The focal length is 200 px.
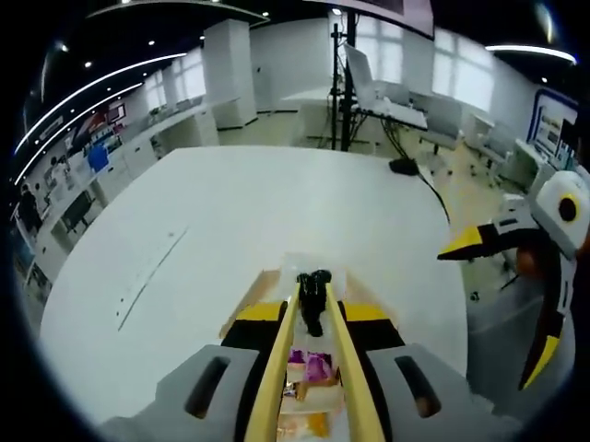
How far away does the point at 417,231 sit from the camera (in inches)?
14.05

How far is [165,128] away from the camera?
5.771ft

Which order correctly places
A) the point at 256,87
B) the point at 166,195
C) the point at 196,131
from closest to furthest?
the point at 166,195 < the point at 196,131 < the point at 256,87

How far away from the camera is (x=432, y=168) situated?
2.071m

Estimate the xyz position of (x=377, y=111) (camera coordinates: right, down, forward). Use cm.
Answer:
(22.8, -35.8, 55.7)

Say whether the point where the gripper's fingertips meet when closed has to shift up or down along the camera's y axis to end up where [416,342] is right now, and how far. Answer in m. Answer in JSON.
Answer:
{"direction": "down", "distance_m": 0.123}

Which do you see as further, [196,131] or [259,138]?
[259,138]

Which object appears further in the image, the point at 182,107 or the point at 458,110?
the point at 182,107

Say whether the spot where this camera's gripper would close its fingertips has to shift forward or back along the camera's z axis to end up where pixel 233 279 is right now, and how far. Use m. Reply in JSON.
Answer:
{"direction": "forward", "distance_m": 0.171}

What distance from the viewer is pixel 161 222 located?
405 mm

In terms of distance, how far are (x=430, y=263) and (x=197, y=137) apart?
2.980m

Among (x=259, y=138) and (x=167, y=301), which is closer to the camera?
(x=167, y=301)

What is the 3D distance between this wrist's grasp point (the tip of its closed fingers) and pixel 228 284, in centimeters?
21.7

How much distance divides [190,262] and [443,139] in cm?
263.1

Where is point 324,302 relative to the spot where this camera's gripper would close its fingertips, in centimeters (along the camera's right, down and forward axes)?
(1.4, 1.1, 0.9)

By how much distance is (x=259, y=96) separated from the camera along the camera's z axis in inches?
153.12

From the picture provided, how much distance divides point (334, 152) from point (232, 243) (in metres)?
0.458

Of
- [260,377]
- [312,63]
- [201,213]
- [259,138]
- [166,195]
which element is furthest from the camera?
[312,63]

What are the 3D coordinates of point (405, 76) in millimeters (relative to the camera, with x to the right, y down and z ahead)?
(2023, -2996, 2939)

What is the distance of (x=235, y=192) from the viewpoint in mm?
479

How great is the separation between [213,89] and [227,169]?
4.051 meters

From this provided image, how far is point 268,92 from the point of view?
3801 millimetres

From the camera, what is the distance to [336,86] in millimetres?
1279

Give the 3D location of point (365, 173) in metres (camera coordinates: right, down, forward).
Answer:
(0.158, -0.126, 0.525)

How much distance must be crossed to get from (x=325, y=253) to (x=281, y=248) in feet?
0.259

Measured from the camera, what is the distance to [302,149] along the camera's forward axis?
2.170ft

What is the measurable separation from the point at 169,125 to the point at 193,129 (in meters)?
0.436
